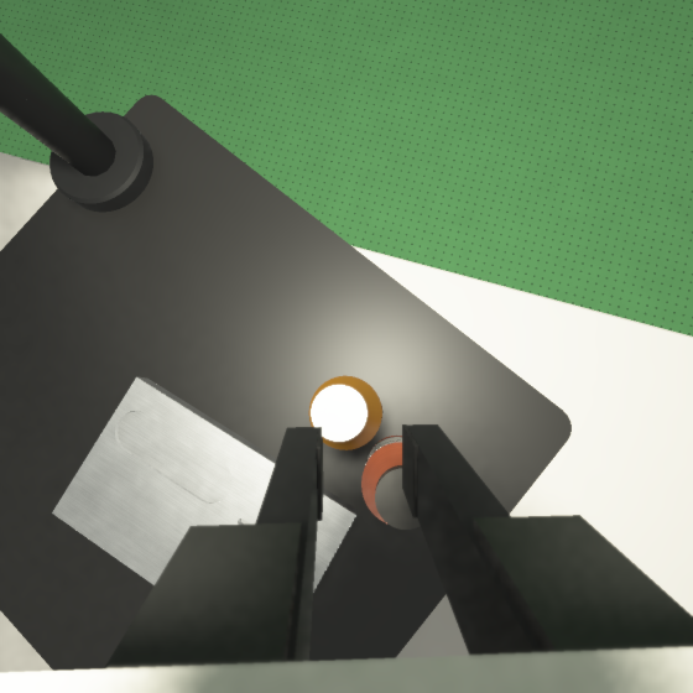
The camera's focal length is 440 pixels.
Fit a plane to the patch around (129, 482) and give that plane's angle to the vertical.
About 90 deg.
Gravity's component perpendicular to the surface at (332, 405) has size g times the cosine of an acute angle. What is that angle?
About 0 deg.
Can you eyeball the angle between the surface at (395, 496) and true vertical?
About 90 deg.
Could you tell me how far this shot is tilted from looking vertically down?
About 10 deg.
